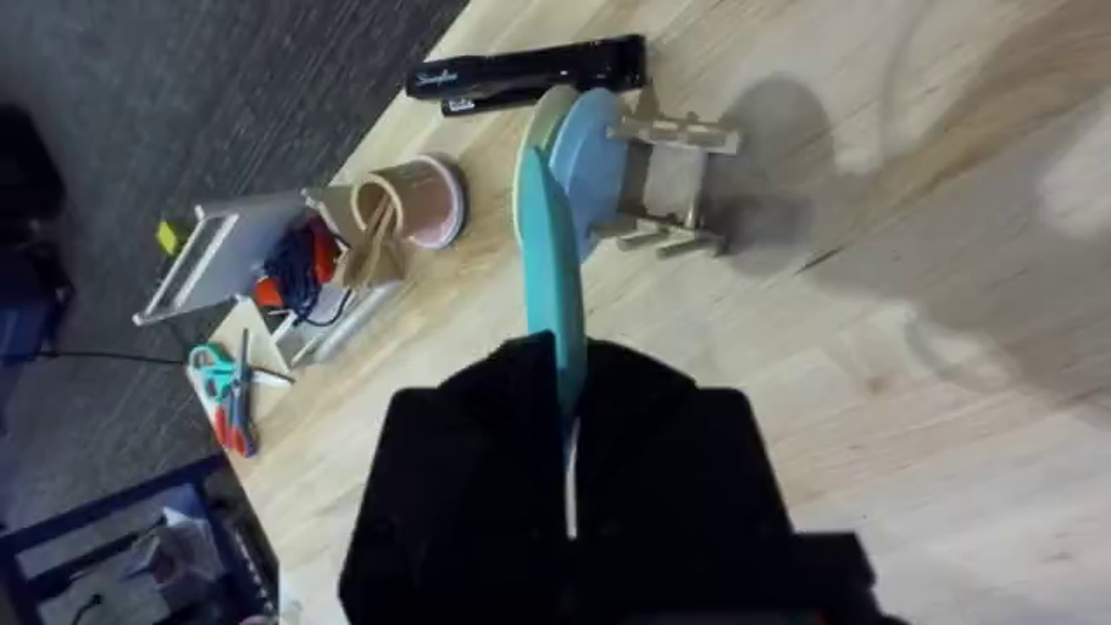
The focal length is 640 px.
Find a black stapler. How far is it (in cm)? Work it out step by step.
Position in the image: (528, 73)
Opposite edges: (405, 92), (646, 62)
Apparent span = √((646 − 405)² + (92 − 62)²) = 243 px
Physical span ≈ 18.1 cm
Distance from the camera = focal length × physical span / apparent span = 640 × 18.1 / 243 = 47.7 cm
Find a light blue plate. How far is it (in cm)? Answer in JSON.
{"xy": [591, 148], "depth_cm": 37.4}
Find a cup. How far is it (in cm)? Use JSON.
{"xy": [412, 205], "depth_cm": 50.6}
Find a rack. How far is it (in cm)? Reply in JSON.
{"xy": [674, 174], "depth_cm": 43.8}
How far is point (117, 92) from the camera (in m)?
2.85
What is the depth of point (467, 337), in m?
0.58
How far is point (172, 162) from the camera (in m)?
2.69
